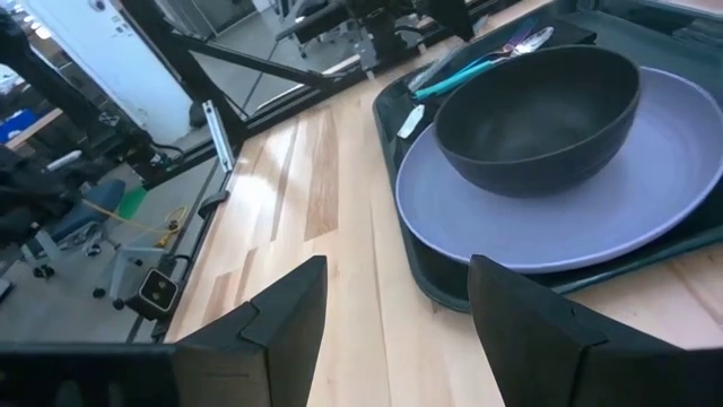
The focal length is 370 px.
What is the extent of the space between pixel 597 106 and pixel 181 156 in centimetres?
82.8

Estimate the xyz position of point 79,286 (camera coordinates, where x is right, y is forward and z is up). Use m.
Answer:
(-2.123, 2.733, -0.606)

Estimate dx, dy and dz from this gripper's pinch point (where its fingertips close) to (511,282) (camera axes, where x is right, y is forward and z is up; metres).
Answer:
(0.024, -0.024, 0.001)

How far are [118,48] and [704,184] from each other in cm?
466.6

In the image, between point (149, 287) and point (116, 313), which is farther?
point (116, 313)

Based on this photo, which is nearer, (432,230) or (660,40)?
(432,230)

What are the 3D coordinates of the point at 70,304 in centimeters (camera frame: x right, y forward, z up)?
(-207.3, 258.6, -70.1)

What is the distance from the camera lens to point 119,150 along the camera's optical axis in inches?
31.46

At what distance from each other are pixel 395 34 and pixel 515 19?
0.218m

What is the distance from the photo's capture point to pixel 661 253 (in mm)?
224

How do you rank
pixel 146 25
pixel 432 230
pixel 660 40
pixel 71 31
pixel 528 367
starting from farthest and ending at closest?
pixel 71 31, pixel 146 25, pixel 660 40, pixel 432 230, pixel 528 367

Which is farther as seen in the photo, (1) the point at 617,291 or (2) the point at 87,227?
(2) the point at 87,227

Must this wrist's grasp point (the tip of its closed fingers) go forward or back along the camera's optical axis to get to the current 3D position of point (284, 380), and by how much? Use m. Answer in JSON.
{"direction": "back", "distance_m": 0.042}

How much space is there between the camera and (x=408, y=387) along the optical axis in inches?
10.21

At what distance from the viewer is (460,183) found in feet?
1.192

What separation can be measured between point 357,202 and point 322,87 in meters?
0.376

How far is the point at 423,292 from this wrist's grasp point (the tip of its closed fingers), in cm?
19.8

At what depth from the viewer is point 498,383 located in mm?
88

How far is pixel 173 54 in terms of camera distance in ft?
2.203

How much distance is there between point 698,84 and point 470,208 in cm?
23.3

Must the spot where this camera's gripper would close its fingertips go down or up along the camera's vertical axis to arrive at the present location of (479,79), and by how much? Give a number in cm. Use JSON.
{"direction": "up", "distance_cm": 13.5}

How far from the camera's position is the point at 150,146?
0.839 m

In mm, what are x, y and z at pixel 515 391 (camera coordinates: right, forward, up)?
(33, 80, -40)

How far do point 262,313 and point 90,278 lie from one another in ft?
11.116

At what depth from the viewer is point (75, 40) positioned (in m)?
3.513

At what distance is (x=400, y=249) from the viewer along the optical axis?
14.02 inches

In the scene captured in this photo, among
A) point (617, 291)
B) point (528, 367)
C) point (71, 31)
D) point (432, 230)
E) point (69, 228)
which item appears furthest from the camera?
point (71, 31)
